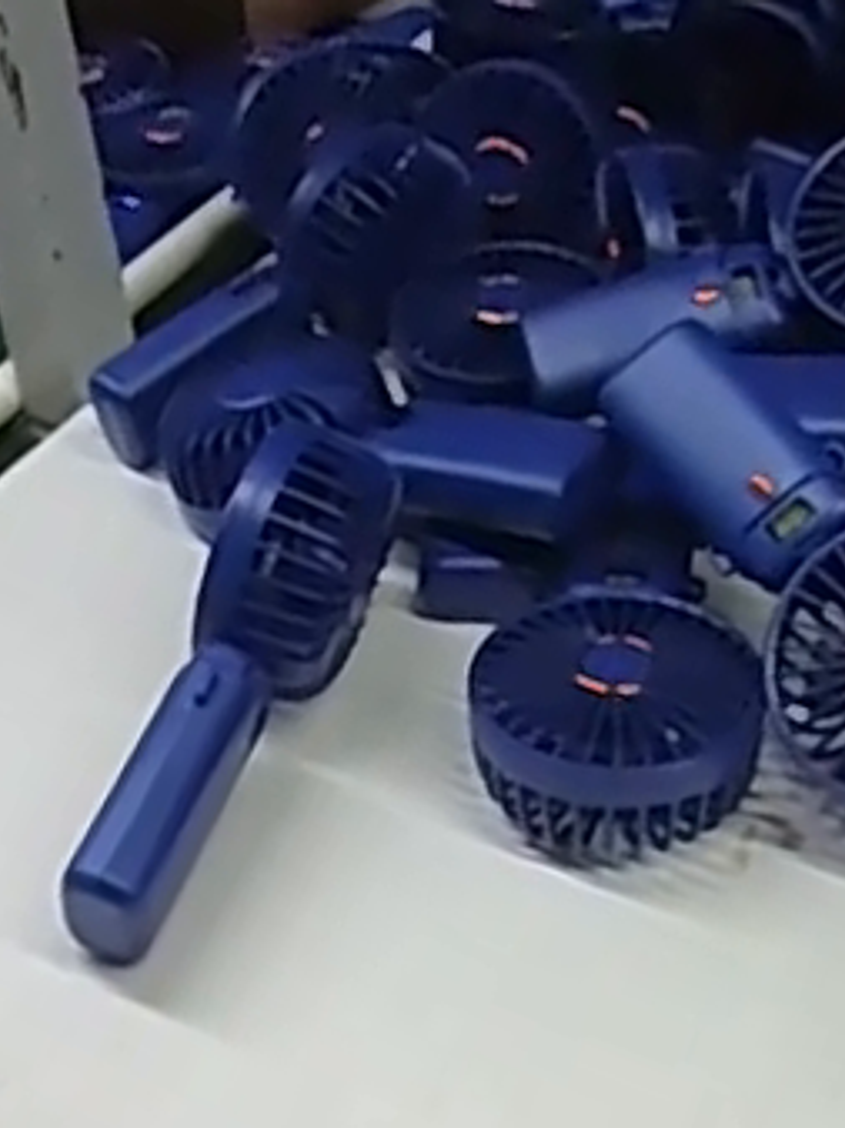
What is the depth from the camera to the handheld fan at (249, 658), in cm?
57.3
